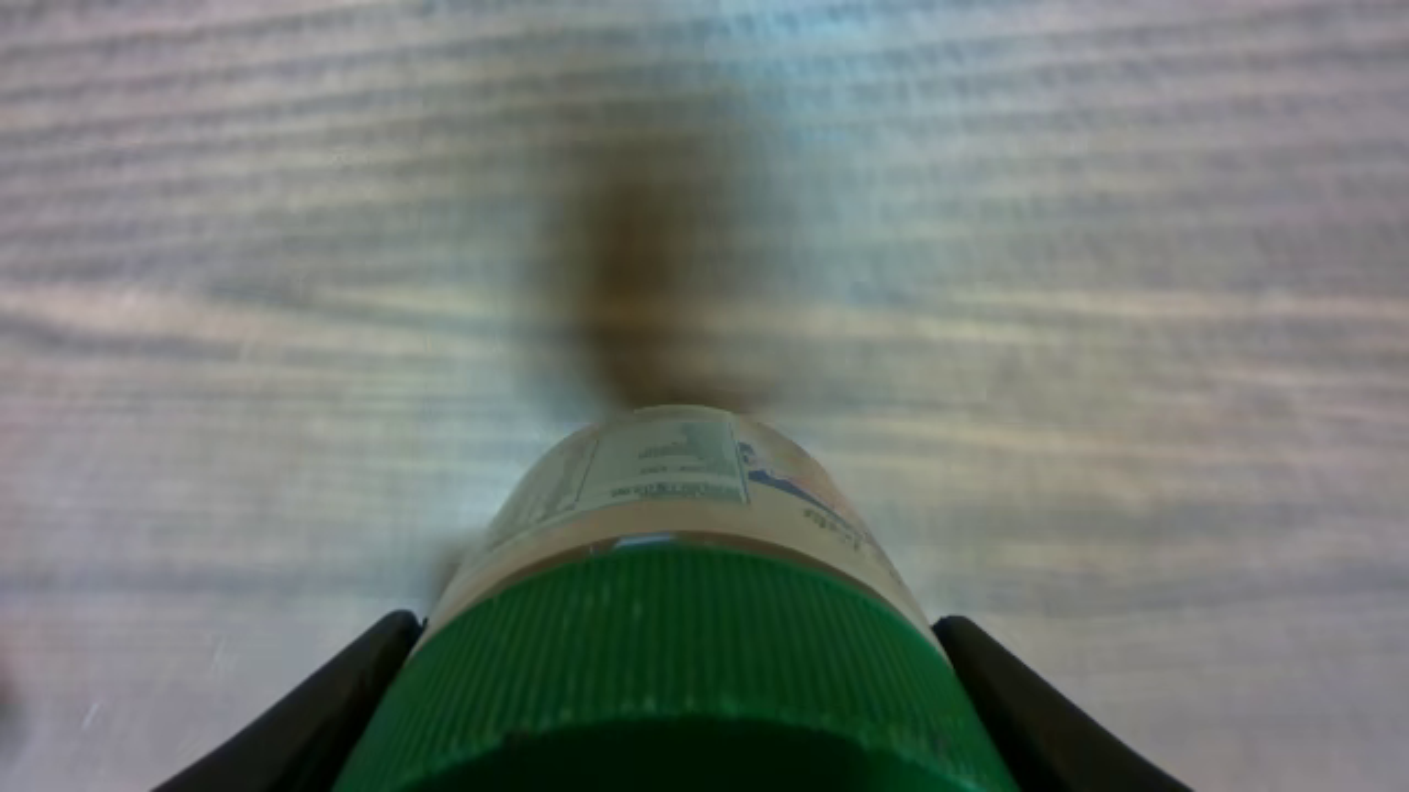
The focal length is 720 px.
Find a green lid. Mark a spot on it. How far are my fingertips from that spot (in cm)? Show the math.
Where the fingertips would meet: at (696, 654), depth: about 9.5 cm
Green lid: at (672, 667), depth: about 6.0 cm
Forward = object depth - fingertip depth = 6.0 - 9.5 = -3.5 cm
Right of the fingertips: about -0.2 cm
Down from the fingertips: about -1.2 cm
Straight-line distance = sqrt(forward^2 + right^2 + down^2) = sqrt((-3.5)^2 + (-0.2)^2 + (-1.2)^2) = 3.7 cm
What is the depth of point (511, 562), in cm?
7.9
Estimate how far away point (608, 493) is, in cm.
8.8
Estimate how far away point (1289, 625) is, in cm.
19.6
